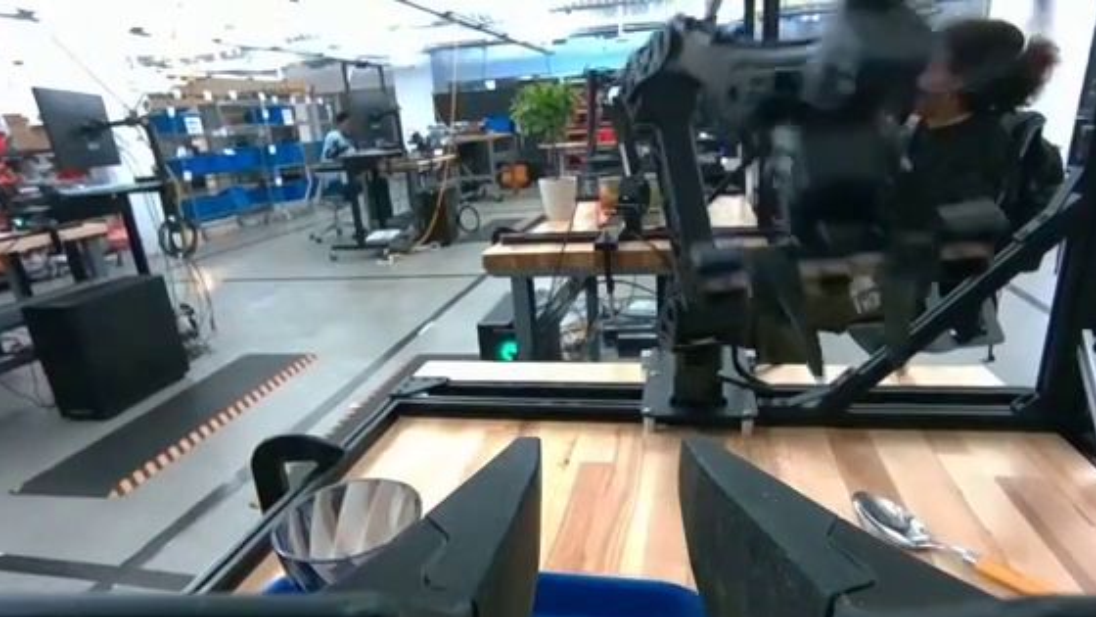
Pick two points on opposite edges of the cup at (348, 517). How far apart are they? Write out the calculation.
Physical size ≈ 8.5 cm
Opposite edges: (284, 569), (395, 481)
Size in pixels = √((395 − 284)² + (569 − 481)²) = 142 px
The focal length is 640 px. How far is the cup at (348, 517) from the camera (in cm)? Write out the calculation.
Distance from the camera = focal length × physical size / size in pixels = 640 × 8.5 / 142 = 38.3 cm
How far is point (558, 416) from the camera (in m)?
0.76
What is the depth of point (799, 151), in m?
0.40
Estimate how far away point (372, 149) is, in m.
5.32
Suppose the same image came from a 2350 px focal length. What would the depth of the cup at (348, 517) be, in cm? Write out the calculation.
Distance from the camera = focal length × physical size / size in pixels = 2350 × 8.5 / 142 = 140.7 cm
